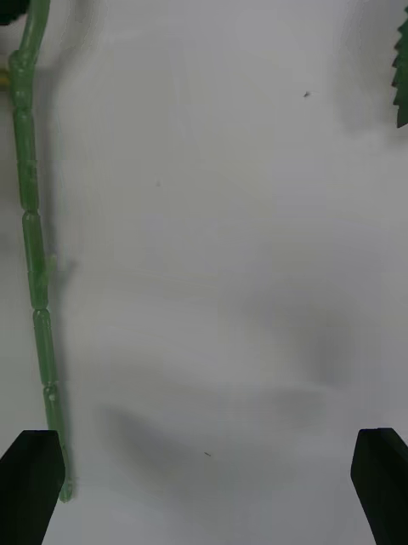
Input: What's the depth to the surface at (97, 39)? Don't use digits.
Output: nine centimetres
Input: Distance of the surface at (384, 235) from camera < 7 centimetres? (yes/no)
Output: no
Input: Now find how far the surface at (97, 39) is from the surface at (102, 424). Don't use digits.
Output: fourteen centimetres
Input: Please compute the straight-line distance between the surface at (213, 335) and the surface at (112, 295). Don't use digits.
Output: four centimetres
